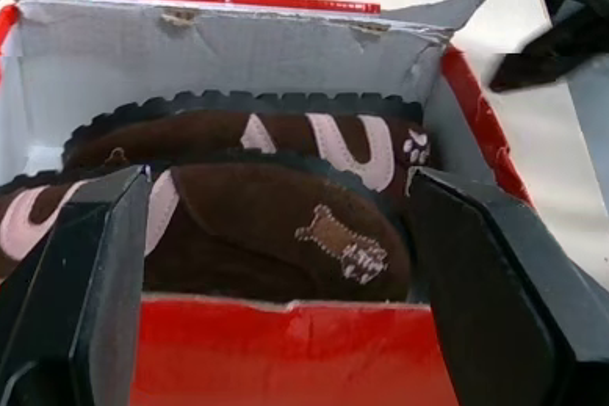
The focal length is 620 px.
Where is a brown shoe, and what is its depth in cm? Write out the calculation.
Position in the image: (371, 137)
Edge pixels: (96, 118), (429, 155)
Apparent size = √((429 − 96)² + (155 − 118)²) = 335 px
True size ≈ 13.9 cm
Depth = focal length × true size ÷ apparent size = 620 × 13.9 ÷ 335 = 25.7 cm
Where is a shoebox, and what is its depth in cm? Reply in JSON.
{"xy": [321, 375], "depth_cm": 17.7}
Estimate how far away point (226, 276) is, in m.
0.203
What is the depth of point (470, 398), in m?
0.077
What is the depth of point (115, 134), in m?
0.246
